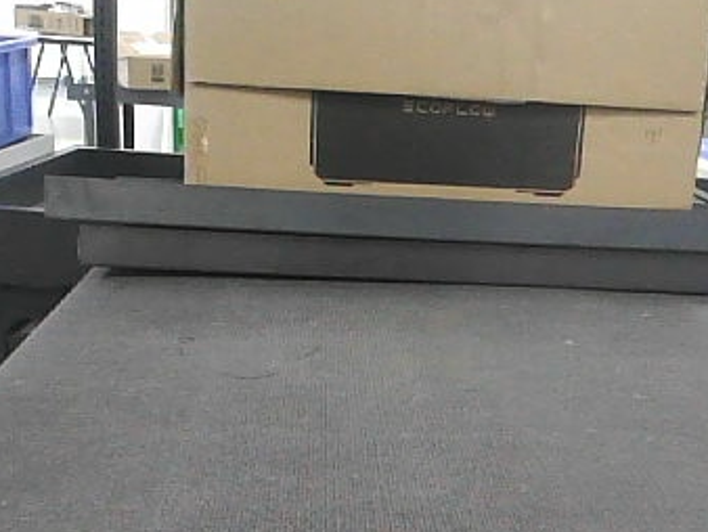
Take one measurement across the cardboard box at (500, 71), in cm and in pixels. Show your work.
Actual size ≈ 45.0 cm
Endpoints: (185, 56), (704, 82)
Size in pixels = √((704 - 185)² + (82 - 56)²) = 520 px
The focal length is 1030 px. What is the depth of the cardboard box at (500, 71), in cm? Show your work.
Distance = focal length × actual size / size in pixels = 1030 × 45.0 / 520 = 89.1 cm
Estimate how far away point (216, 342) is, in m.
0.750
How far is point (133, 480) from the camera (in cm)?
52.5
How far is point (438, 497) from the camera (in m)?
0.524
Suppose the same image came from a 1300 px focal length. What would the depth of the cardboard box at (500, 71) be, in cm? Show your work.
Distance = focal length × actual size / size in pixels = 1300 × 45.0 / 520 = 112.5 cm
